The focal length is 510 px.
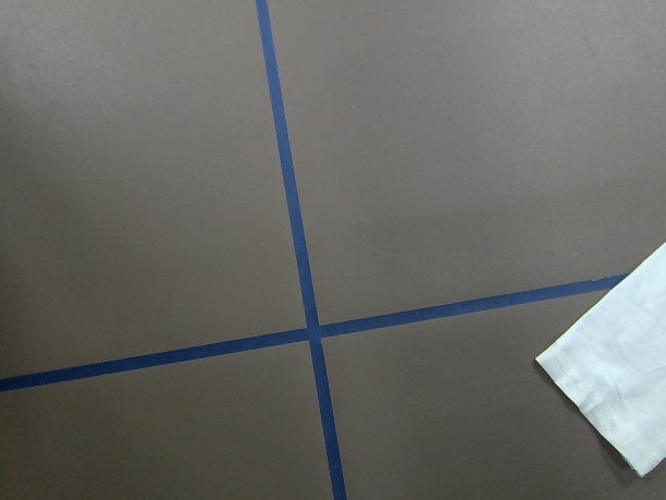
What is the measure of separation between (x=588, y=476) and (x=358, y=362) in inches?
7.84

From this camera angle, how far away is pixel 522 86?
0.44 meters

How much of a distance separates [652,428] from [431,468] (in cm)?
17.7

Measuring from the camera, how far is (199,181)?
16.86 inches

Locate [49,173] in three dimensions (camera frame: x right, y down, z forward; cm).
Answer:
(-23.9, -6.4, 43.0)

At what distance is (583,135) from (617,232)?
0.09 m

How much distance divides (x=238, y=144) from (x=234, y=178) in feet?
0.10

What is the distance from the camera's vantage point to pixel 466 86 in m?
0.44

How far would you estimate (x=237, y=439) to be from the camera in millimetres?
396

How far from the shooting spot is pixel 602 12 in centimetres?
44.9

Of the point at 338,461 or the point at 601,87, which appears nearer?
the point at 338,461

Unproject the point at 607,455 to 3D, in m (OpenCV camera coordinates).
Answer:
(0.216, 0.162, 0.392)

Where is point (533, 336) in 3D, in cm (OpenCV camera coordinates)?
(16.2, 7.0, 40.7)

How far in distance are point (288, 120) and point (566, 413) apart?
1.083 ft

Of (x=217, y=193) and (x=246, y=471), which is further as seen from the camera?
(x=217, y=193)

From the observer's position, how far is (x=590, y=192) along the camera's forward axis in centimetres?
42.4

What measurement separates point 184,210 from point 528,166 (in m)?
0.29

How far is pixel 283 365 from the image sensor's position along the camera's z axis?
0.41 metres

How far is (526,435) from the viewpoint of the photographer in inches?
15.55

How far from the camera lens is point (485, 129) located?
43.3 cm

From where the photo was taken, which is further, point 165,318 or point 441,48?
point 441,48
